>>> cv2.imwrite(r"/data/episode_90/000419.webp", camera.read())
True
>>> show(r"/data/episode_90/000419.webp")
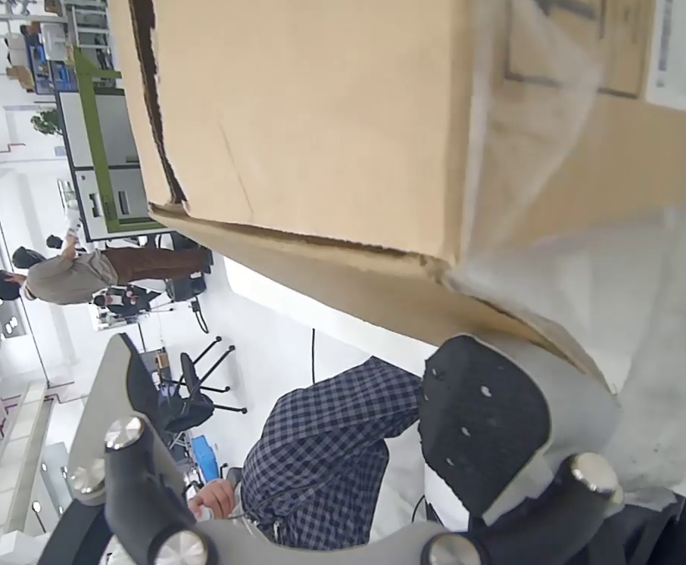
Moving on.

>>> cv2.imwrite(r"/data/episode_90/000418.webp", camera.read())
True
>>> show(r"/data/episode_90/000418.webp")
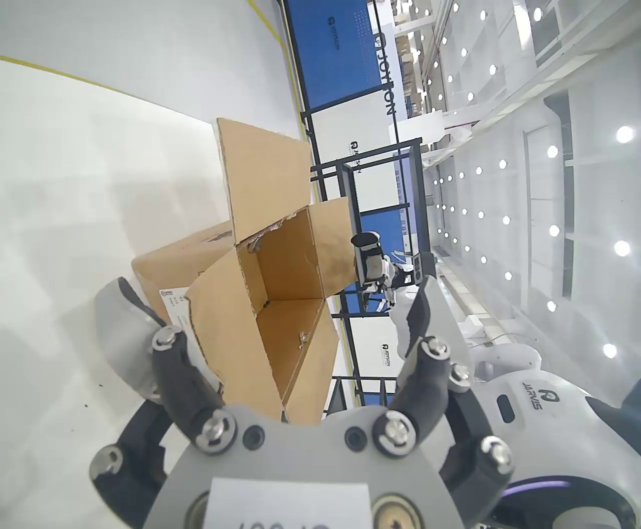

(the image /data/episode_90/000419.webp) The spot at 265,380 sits 2.53 m from the camera.
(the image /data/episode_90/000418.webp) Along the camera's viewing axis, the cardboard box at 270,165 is 0.30 m out.
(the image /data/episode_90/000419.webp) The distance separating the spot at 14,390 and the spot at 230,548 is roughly 7.20 m.
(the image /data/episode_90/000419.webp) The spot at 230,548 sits 0.06 m from the camera.
